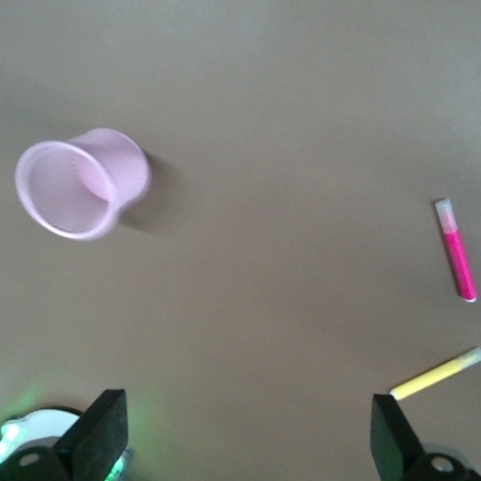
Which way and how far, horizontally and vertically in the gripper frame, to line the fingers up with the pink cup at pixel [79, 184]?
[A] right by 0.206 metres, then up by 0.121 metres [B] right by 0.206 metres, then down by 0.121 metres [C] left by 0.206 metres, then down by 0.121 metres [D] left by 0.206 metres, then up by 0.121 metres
D
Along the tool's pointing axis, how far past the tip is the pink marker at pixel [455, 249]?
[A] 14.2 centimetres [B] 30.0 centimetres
B
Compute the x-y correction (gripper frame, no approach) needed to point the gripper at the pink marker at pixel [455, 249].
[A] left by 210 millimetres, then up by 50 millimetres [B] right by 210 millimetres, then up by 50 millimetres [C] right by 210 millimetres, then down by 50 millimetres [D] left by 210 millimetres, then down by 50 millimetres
B
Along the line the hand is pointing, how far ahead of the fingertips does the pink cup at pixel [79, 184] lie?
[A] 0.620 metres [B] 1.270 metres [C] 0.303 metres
C
